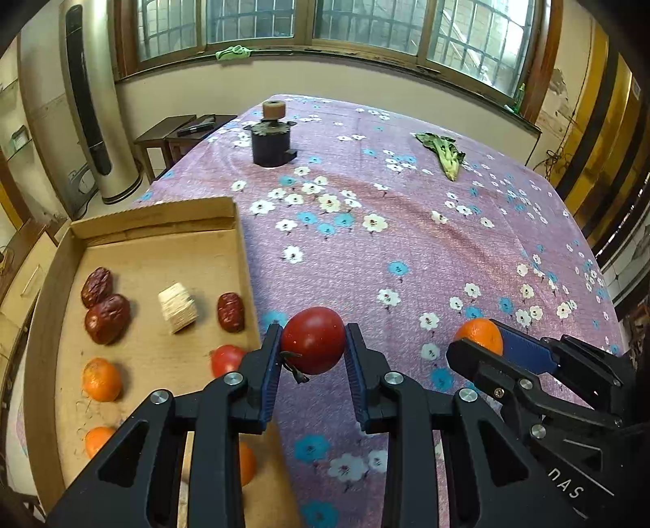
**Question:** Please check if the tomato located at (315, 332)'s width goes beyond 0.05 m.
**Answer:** No.

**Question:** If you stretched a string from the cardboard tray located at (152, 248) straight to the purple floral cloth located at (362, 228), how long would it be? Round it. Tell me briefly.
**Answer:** ~0.23 m

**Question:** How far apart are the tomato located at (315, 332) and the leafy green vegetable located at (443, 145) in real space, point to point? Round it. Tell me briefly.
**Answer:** Approximately 0.50 m.

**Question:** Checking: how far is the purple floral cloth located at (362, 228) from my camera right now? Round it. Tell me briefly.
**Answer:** 0.27 m or so.

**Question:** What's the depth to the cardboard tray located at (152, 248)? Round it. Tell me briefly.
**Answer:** It's 0.22 m away.

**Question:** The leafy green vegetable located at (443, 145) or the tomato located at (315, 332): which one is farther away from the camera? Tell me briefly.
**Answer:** Probably the leafy green vegetable.

